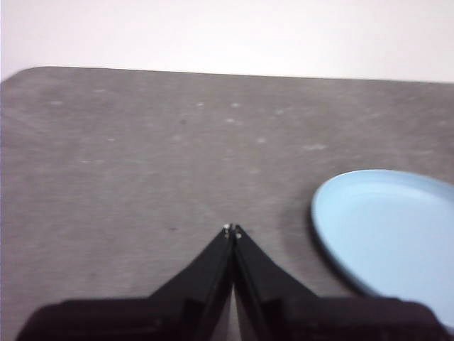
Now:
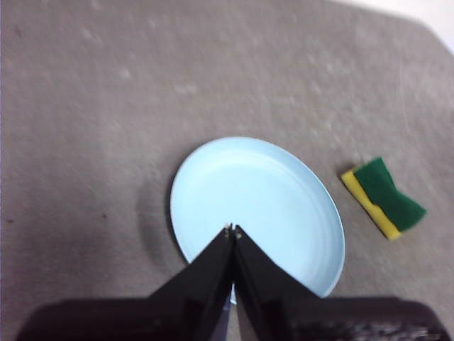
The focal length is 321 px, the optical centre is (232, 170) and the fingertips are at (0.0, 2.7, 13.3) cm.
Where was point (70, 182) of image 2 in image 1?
[221, 206]
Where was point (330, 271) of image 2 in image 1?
out of view
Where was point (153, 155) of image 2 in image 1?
[290, 190]
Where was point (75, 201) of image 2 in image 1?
[225, 219]
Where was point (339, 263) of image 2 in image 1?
out of view
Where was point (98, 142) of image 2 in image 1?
[241, 181]
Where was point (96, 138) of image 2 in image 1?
[239, 179]
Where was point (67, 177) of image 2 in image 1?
[218, 202]
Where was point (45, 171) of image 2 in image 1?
[200, 198]
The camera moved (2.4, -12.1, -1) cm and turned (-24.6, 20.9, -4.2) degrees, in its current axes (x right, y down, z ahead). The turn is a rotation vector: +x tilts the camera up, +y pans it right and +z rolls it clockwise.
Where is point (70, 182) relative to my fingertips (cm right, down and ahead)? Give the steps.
Same point in image 1: (221, 206)
Lens distortion: small
With the camera's turn undone = (221, 206) rotated by (24.6, -20.9, 4.2) degrees = (94, 54)
Shift in y = 54 - 182 = -128 px
Pixels from centre = 54 - 170 = -116 px
Depth = (focal length × move down - pixels from centre × move ahead) / shift = (321 × (-12.1) - (-116) × (-1)) / (-128) = (-3884.1 - 116) / (-128) = -4000.1 / (-128) = 31.3 cm
Right of the camera ≈ -15.7 cm
Down from the camera ≈ 1.2 cm
From the fingertips = (right, down, depth) - fingertips = (-15.7, 1.2, 31.3) - (0.0, 2.7, 13.3) = (-15.7, -1.5, 18.0) cm
Between the fingers? no
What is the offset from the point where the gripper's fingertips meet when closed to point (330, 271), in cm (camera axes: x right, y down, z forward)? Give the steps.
Same point in image 1: out of view, so can't triangulate
Estimated depth ≈ 35.2 cm
Right of the camera = (x - centre x) × depth / focal length = (330 - 232) × 35.2 / 321 = 10.7 cm
Down from the camera = (y - centre y) × depth / focal length = (271 - 170) × 35.2 / 321 = 11.1 cm
From the fingertips = (right, down, depth) - fingertips = (10.7, 11.1, 35.2) - (0.0, 2.7, 13.3) = (10.7, 8.4, 21.9) cm
Between the fingers? no
